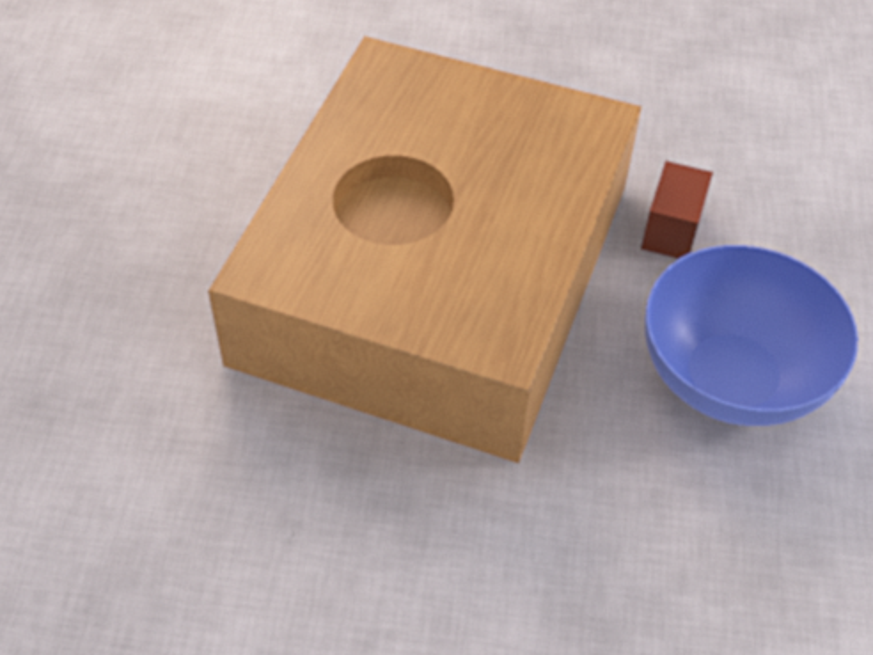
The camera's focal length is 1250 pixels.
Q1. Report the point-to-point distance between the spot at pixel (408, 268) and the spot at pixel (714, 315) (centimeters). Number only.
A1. 14.4

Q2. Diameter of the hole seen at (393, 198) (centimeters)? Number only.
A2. 5.2

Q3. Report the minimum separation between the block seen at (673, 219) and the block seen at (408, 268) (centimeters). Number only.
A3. 1.6

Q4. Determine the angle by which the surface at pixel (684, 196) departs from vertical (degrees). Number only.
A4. 90

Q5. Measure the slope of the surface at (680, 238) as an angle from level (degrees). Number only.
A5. 90

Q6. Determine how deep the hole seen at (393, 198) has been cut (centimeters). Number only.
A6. 1.4

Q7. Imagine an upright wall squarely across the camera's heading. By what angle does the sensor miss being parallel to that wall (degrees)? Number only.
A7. 53

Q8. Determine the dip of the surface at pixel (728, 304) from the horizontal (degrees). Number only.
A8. 41

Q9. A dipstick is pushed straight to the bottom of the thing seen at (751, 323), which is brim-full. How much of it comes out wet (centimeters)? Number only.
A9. 3.3

